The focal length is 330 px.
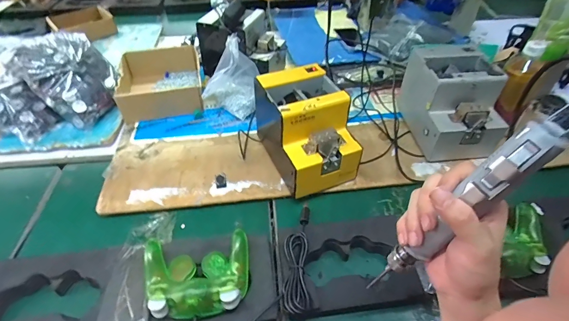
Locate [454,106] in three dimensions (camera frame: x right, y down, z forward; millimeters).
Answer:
(317, -101, 611)

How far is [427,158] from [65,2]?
142.3 centimetres

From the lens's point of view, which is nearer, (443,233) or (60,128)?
(443,233)

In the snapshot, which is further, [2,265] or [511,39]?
[511,39]

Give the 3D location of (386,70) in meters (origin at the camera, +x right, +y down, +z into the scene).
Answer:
(0.254, -0.225, 0.817)

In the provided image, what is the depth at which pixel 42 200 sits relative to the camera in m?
0.58

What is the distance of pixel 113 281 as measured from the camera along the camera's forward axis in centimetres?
44.7

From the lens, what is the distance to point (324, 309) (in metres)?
0.42

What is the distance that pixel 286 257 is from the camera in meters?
0.46

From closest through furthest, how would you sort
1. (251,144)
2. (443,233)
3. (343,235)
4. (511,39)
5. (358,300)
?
(443,233) → (358,300) → (343,235) → (251,144) → (511,39)

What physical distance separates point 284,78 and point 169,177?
28.1cm

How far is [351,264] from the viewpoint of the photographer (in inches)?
19.78

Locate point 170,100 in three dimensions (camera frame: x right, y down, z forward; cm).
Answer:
(-24.5, -12.9, 70.6)

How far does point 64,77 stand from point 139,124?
0.17 metres

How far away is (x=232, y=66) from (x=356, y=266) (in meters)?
0.44

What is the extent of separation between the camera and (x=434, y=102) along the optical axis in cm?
59.2

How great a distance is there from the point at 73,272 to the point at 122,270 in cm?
7.2

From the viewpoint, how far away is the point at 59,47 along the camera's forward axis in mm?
690

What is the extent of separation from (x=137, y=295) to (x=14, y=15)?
1.31m

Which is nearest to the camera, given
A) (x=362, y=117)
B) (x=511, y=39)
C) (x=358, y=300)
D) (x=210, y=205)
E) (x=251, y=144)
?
(x=358, y=300)

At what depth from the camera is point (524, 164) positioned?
0.24 metres

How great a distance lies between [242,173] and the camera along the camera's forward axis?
626mm

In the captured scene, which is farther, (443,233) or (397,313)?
(397,313)
